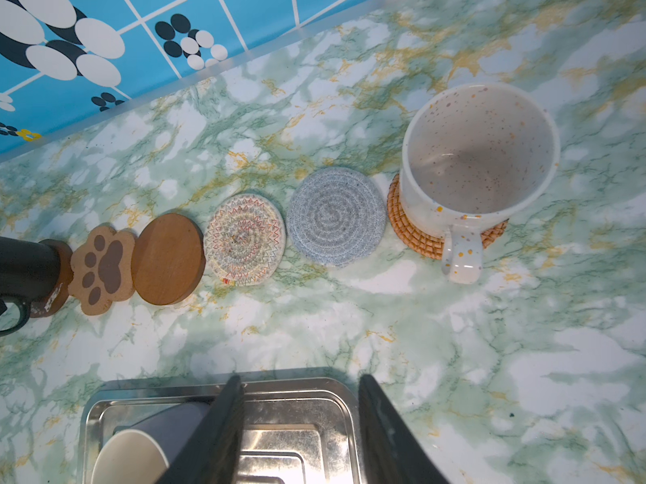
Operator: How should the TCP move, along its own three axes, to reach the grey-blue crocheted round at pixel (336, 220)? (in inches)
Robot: 1.8 to the right; 1.1 down; 8.2 forward
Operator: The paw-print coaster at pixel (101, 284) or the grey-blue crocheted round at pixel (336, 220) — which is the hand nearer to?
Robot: grey-blue crocheted round
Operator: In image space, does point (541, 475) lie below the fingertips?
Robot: yes
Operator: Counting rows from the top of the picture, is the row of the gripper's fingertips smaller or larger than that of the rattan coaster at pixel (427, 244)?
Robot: larger
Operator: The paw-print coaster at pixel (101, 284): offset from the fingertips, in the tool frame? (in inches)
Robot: 10.5 to the left; 5.3 down; 9.5 forward
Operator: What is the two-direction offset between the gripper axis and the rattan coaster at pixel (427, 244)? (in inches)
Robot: 5.0 to the right; 1.4 down
